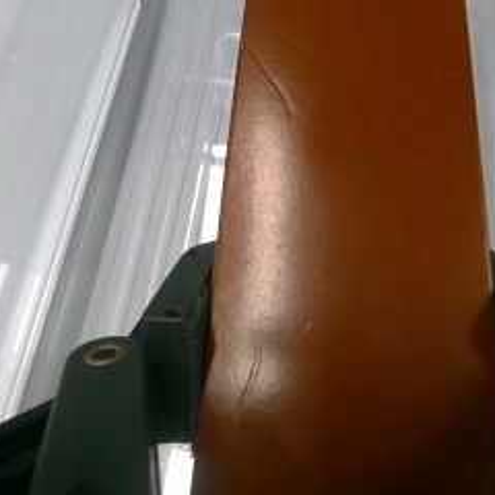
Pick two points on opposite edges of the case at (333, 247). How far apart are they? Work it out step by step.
Real size ≈ 4.6 cm
Edge pixels: (217, 247), (487, 247)
Size in the image = 487 - 217 = 270 px
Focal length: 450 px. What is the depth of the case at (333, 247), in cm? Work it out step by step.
Depth = focal length * real size / size in the image = 450 * 4.6 / 270 = 7.7 cm
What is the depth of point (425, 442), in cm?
6.6
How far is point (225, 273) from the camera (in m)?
0.076
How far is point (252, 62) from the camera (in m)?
0.090
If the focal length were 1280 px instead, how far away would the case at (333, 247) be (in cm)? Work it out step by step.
Depth = focal length * real size / size in the image = 1280 * 4.6 / 270 = 21.8 cm
